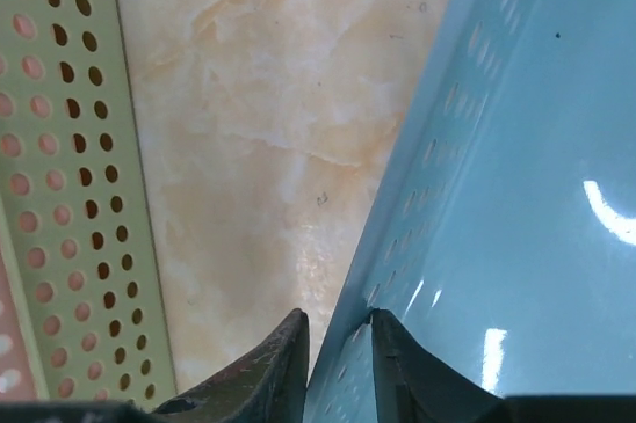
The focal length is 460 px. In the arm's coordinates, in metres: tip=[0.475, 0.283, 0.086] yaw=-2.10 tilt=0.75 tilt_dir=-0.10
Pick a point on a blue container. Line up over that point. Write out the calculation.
Blue container: pixel (563, 147)
Where the gripper would land: (394, 273)
Offset right in the image ~ 0.066 m
Offset up in the image ~ 0.056 m
Image right, in the arm's axes = (cos(yaw), sin(yaw)) = (cos(-2.10), sin(-2.10)) = (-0.505, -0.863)
Image up, in the arm's axes = (-sin(yaw), cos(yaw)) = (0.863, -0.505)
Move = offset right * image right + offset up * image up = 0.066 * (-0.505, -0.863) + 0.056 * (0.863, -0.505) = (0.015, -0.085) m
Goal = tip + move = (0.475, 0.283) + (0.015, -0.085) = (0.490, 0.198) m
Distance to move = sqrt(0.015**2 + (-0.085)**2) = 0.086 m
Lined up before moving (within 0.02 m)? 0.086 >= 0.02, so no
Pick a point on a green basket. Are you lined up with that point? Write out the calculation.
Green basket: pixel (65, 204)
Where the gripper would land: (394, 273)
Offset right in the image ~ -0.128 m
Offset up in the image ~ 0.031 m
Image right, in the arm's axes = (cos(yaw), sin(yaw)) = (cos(-2.10), sin(-2.10)) = (-0.505, -0.863)
Image up, in the arm's axes = (-sin(yaw), cos(yaw)) = (0.863, -0.505)
Move = offset right * image right + offset up * image up = -0.128 * (-0.505, -0.863) + 0.031 * (0.863, -0.505) = (0.091, 0.095) m
Goal = tip + move = (0.475, 0.283) + (0.091, 0.095) = (0.566, 0.378) m
Distance to move = sqrt(0.091**2 + 0.095**2) = 0.132 m
Lined up (within 0.02 m)? 0.132 >= 0.02, so no
